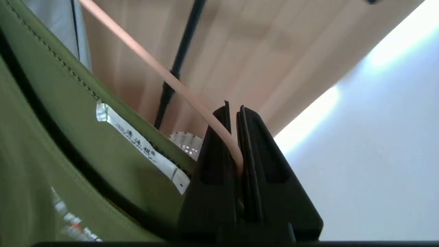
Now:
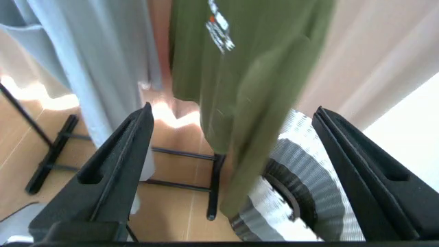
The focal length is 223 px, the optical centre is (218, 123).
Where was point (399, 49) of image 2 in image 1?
[281, 91]
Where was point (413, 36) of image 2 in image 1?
[289, 83]
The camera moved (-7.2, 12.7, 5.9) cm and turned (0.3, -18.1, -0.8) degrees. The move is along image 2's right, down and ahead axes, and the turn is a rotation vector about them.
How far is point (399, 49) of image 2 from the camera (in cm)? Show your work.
Same point in image 1: (281, 91)
Lens distortion: small
Without the rotation = (281, 91) rotated by (-0.3, 18.1, 0.8) degrees = (368, 89)
Parallax in y = 89 - 49 = 40 px
Pixels from centre = 89 - 123 = -34 px
Depth = (focal length * move down - pixels from centre * move ahead) / parallax = (223 * 12.7 - (-34) * 5.9) / 40 = (2832.1 - (-200.6)) / 40 = 3032.7 / 40 = 75.8 cm
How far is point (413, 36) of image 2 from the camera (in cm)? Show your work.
Same point in image 1: (289, 83)
Lens distortion: small
Without the rotation = (289, 83) rotated by (-0.3, 18.1, 0.8) degrees = (379, 79)
Parallax in y = 79 - 36 = 43 px
Pixels from centre = 79 - 123 = -44 px
Depth = (focal length * move down - pixels from centre * move ahead) / parallax = (223 * 12.7 - (-44) * 5.9) / 43 = (2832.1 - (-259.6)) / 43 = 3091.7 / 43 = 71.9 cm
